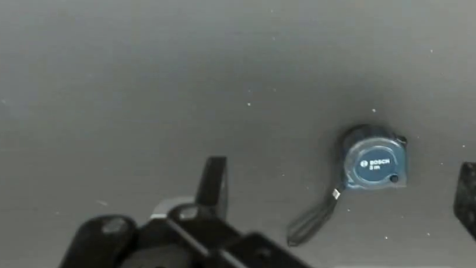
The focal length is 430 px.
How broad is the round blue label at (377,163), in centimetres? 3.7 cm.
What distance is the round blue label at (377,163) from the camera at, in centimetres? 40.0 cm.
